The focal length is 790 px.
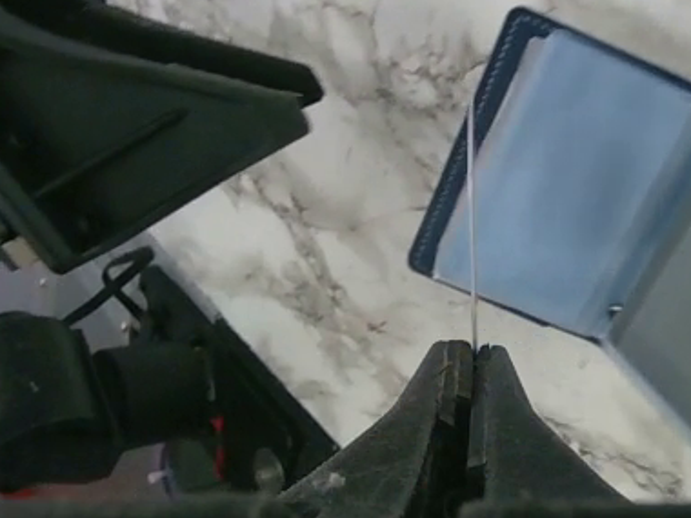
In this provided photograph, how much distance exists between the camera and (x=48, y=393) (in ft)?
1.433

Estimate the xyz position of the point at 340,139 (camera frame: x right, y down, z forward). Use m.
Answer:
(-0.001, -0.061, 0.411)

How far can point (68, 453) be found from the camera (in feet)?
1.458

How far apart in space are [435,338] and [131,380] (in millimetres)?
200

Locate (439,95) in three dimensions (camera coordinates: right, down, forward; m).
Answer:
(0.042, -0.073, 0.352)

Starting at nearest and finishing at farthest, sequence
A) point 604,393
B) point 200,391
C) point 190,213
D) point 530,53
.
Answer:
point 530,53, point 604,393, point 200,391, point 190,213

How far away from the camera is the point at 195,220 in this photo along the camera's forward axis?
1.767 feet

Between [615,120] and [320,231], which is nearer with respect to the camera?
[615,120]

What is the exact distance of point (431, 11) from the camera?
1.152 feet

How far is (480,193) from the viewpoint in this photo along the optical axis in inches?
10.28

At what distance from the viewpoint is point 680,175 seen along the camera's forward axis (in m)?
0.248

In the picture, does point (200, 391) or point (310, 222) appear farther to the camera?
point (200, 391)

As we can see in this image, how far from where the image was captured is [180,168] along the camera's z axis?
0.255 m

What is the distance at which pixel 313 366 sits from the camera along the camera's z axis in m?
0.445

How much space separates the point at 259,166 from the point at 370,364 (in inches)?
5.55

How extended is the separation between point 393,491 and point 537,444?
21mm

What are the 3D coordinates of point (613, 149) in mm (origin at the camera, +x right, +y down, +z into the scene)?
(88, -36, 251)

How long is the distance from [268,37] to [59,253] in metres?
0.244

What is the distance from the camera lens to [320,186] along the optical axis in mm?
427

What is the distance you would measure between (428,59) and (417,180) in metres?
0.055

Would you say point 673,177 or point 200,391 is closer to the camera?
point 673,177

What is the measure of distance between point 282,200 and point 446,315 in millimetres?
140

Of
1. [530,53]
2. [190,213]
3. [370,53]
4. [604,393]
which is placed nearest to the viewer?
[530,53]
